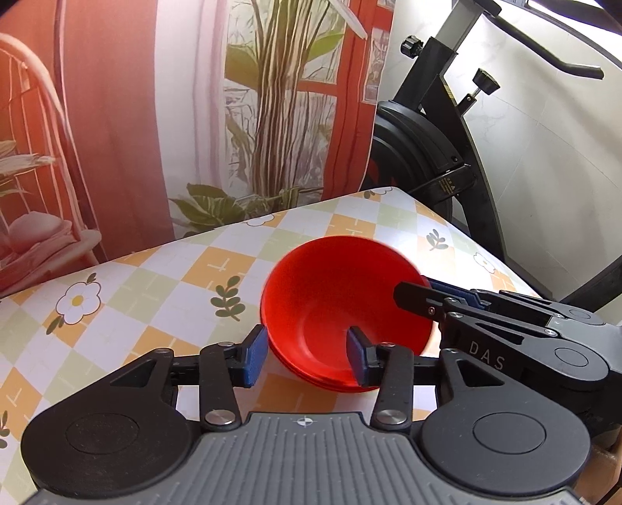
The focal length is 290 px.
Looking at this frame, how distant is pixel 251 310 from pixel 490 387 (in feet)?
0.689

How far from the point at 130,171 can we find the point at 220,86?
0.161 meters

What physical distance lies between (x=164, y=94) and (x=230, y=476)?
37.0 centimetres

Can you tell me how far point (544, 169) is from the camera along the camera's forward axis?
563mm

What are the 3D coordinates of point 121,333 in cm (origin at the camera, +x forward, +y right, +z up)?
(21.0, -16.0, -6.1)

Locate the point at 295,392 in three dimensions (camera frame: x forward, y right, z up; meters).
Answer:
(0.203, -0.008, -0.097)

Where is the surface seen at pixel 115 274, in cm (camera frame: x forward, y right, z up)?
(25.5, -19.7, -1.2)

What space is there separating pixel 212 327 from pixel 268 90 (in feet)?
1.065

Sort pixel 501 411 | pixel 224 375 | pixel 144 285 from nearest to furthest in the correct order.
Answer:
pixel 501 411
pixel 224 375
pixel 144 285

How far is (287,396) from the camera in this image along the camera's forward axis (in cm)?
20.0

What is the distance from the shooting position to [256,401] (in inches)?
7.66

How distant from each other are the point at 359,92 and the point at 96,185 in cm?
44.2

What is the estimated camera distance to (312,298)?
0.209 m

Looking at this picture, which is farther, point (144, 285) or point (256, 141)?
point (256, 141)

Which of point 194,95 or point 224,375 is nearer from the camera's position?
point 224,375

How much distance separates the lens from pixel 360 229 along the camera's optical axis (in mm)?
350

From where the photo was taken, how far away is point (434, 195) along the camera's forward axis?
55.5cm

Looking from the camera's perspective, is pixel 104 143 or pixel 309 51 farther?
pixel 309 51

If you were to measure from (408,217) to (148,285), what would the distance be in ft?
1.093

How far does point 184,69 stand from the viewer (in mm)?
268

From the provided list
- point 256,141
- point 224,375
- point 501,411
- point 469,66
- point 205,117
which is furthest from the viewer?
point 469,66

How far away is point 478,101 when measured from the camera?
2.046 feet

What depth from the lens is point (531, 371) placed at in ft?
0.270
